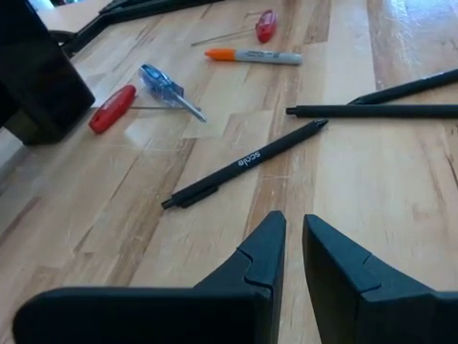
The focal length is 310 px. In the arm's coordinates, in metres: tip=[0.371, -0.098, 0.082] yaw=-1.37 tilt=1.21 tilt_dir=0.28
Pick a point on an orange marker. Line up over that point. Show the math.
Orange marker: pixel (218, 53)
Spot straight below the gripper: (314, 320)
Gap right in the picture ≈ -0.079 m
Gap up in the picture ≈ 0.318 m
Picture right, in the arm's axes = (cos(yaw), sin(yaw)) = (cos(-1.37), sin(-1.37)) = (0.199, -0.980)
Picture up, in the arm's axes = (-sin(yaw), cos(yaw)) = (0.980, 0.199)
Move = gap right × picture right + gap up × picture up = -0.079 × (0.199, -0.980) + 0.318 × (0.980, 0.199) = (0.296, 0.141) m
Target = tip + move = (0.371, -0.098) + (0.296, 0.141) = (0.667, 0.043) m
Distance to move = √(0.296² + 0.141²) = 0.328 m
Lined up to begin with (within 0.02 m)? 0.328 ≥ 0.02, so no
